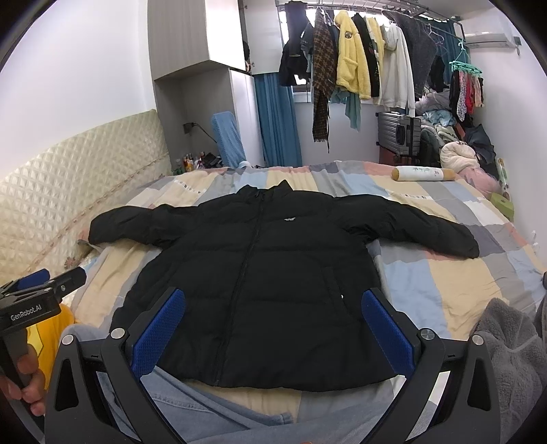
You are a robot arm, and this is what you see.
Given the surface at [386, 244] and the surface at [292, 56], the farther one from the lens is the surface at [292, 56].
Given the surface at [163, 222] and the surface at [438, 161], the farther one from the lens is the surface at [438, 161].
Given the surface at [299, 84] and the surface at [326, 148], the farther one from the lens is the surface at [326, 148].
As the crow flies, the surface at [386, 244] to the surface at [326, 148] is 204.0 centimeters.
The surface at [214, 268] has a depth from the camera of 46.3 centimeters.
